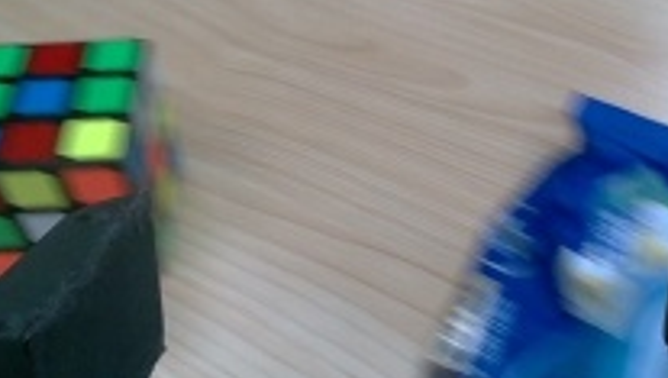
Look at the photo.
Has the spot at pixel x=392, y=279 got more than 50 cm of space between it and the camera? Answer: No.
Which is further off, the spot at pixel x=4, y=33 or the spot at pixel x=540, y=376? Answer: The spot at pixel x=4, y=33.
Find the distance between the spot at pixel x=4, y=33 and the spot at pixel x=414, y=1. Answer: About 19.2 cm.
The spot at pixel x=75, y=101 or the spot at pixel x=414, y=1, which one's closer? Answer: The spot at pixel x=75, y=101.
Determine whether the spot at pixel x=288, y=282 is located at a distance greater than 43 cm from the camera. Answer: No.
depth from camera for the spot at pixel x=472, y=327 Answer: About 21.7 cm.
